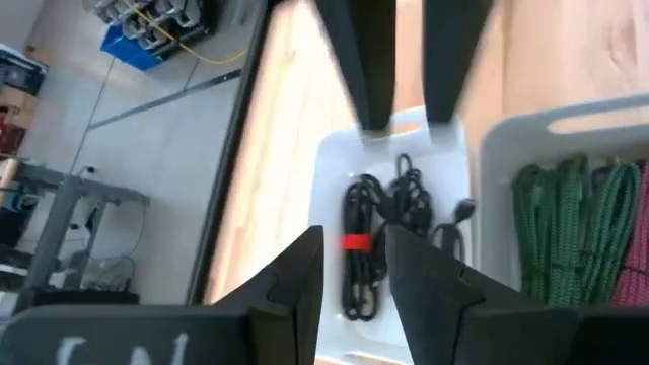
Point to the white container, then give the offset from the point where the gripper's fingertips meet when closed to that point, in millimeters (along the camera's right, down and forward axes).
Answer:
(330, 183), offset (-7, -21, 211)

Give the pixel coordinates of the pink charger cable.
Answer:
[634, 274]

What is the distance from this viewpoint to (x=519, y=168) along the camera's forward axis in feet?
0.810

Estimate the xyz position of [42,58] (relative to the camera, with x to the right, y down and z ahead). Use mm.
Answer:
(-4569, -2034, 5206)

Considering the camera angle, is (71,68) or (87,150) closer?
(87,150)

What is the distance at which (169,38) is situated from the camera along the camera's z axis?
9.424ft

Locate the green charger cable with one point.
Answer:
(563, 233)

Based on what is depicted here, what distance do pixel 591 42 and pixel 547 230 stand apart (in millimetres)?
172

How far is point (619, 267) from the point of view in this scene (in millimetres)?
203

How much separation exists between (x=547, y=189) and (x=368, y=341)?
20.2cm

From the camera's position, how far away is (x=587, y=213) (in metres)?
0.222

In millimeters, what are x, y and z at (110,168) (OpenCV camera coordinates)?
(-2144, -162, 3213)

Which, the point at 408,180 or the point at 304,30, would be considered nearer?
the point at 408,180

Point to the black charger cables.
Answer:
(360, 248)

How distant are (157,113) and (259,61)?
2.781 meters

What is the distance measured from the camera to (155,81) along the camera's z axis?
3.199 m

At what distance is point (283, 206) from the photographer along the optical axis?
439 millimetres

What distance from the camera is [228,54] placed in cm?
248.6

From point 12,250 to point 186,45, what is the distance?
2.718 metres

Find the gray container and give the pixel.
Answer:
(507, 137)

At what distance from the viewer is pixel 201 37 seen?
2851 mm

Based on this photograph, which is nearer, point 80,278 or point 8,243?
point 80,278
